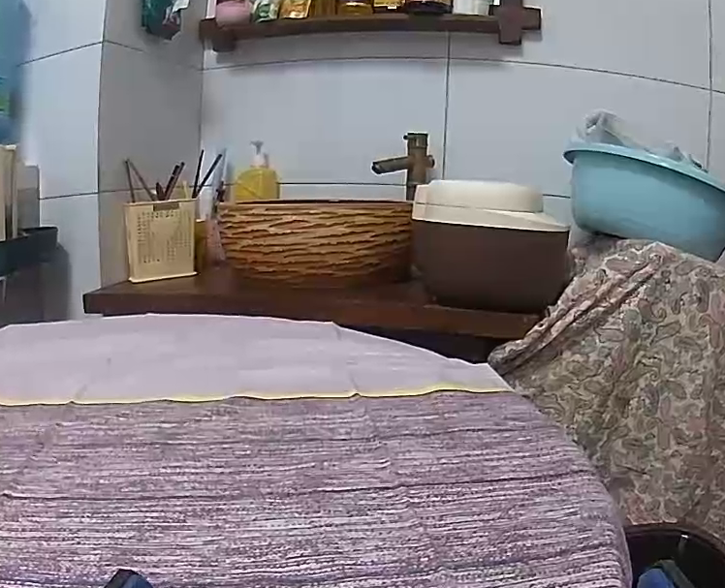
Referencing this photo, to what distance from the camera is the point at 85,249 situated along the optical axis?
1.073m

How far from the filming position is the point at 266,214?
0.951m

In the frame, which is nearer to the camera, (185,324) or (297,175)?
(185,324)

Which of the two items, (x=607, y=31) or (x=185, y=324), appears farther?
(x=607, y=31)

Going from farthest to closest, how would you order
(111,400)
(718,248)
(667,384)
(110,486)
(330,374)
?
(718,248) → (667,384) → (330,374) → (111,400) → (110,486)

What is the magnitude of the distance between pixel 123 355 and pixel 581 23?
1.146 meters

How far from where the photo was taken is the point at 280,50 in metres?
1.329

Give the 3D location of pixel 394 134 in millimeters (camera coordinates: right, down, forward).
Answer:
(69, -361, 1307)

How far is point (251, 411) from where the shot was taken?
46.0 cm

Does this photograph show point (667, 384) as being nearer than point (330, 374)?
No

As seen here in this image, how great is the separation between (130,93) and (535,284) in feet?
2.827

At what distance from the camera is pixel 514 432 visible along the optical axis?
0.436m

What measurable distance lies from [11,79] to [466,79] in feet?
3.145

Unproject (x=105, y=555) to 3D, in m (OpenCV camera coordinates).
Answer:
(-0.134, 0.127, 0.262)

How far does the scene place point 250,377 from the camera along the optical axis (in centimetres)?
53.7

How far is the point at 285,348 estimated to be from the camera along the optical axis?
2.069 feet

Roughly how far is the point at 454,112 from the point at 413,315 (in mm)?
600

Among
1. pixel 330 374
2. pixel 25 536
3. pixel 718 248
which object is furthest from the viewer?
pixel 718 248

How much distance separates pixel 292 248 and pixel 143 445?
586 mm

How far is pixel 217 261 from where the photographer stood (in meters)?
1.263

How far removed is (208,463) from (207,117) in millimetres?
1191

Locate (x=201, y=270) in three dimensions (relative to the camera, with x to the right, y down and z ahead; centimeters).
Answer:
(-33.3, -5.5, 120.7)

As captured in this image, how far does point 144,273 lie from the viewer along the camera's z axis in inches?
44.02
